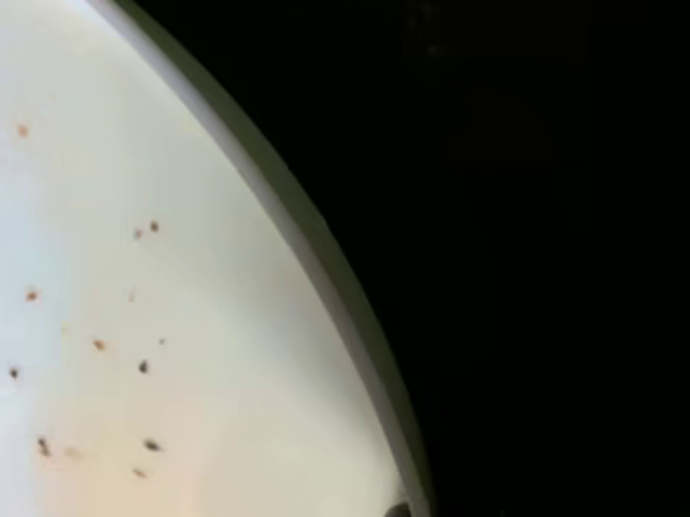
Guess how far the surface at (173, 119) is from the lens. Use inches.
4.0 in.
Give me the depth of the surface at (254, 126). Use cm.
It's roughly 10.0 cm from the lens.
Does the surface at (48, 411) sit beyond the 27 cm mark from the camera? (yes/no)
no
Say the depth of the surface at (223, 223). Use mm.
Around 104 mm.
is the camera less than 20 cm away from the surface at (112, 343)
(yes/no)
yes
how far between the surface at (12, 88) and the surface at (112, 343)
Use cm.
Somewhere around 3.8 cm.
